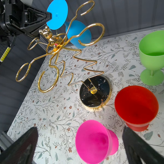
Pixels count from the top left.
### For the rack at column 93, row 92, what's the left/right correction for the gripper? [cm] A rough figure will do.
6 right

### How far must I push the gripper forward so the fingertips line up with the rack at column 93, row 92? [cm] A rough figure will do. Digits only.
30

